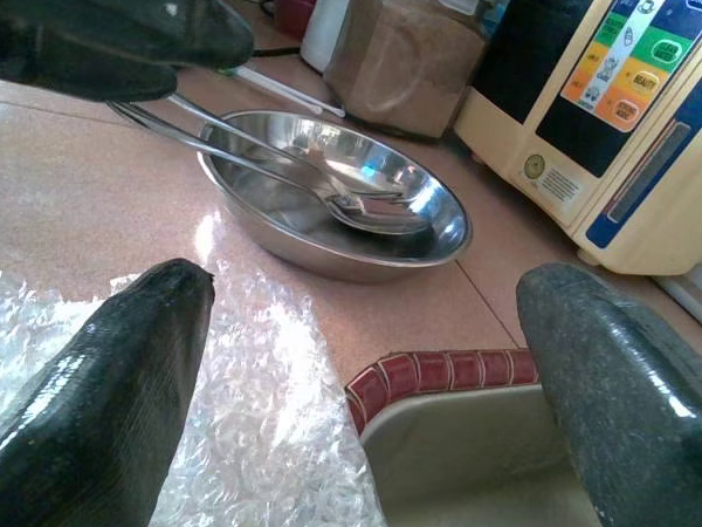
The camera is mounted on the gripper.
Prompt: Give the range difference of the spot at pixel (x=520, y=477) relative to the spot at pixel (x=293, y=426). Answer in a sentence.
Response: From the viewpoint, the spot at pixel (x=520, y=477) is farther than the spot at pixel (x=293, y=426) by approximately 7.3 inches.

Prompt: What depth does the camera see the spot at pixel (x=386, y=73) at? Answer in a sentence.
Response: Seen from the camera, the spot at pixel (x=386, y=73) lies at a depth of 16.1 inches.

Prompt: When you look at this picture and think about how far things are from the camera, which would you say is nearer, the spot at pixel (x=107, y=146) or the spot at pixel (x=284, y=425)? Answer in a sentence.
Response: Between the spot at pixel (x=107, y=146) and the spot at pixel (x=284, y=425), the one that comes first in depth is the spot at pixel (x=284, y=425).

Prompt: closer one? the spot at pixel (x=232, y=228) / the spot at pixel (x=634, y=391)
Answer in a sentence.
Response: Of the spot at pixel (x=634, y=391) and the spot at pixel (x=232, y=228), the one nearer the lens is the spot at pixel (x=634, y=391).

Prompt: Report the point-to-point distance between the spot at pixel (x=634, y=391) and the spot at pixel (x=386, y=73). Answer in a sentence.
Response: A straight line from the spot at pixel (x=634, y=391) to the spot at pixel (x=386, y=73) would be 15.4 inches long.

